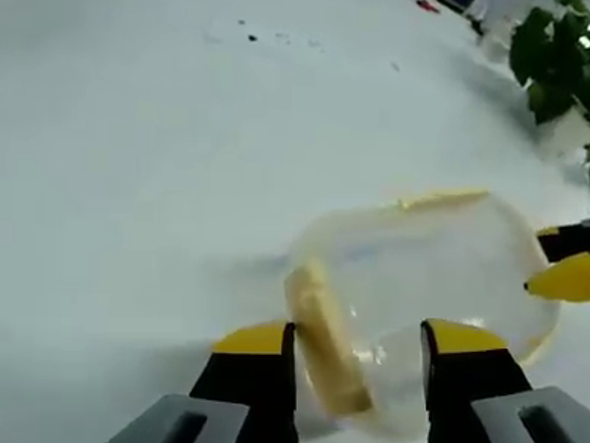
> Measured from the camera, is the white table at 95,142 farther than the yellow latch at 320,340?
yes
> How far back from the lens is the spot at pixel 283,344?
10.0 cm
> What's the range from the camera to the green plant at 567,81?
36.4 cm
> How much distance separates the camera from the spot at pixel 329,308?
11.9 cm
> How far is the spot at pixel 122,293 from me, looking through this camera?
15.7 cm
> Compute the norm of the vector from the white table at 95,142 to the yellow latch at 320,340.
19.1 cm
